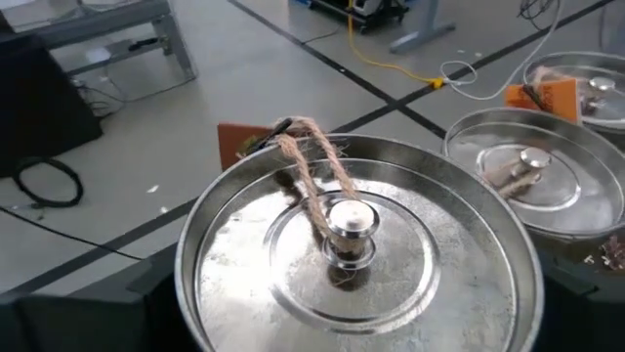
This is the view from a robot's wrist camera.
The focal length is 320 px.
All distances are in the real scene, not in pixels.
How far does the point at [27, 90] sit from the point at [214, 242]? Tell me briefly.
Best guess: 6.7 feet.
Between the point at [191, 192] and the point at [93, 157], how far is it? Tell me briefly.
Around 2.4 feet, point to point.
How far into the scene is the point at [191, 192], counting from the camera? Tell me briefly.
Looks like 5.4 feet.
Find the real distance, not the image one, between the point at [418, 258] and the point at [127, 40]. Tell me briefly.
My estimate is 9.9 feet.
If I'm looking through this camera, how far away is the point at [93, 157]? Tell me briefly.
It's roughly 6.1 feet from the lens.
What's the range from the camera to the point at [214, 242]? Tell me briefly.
Estimated at 0.3 feet.
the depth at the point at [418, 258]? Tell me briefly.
Looks like 0.3 feet.
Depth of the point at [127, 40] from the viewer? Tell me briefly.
Around 8.0 feet.
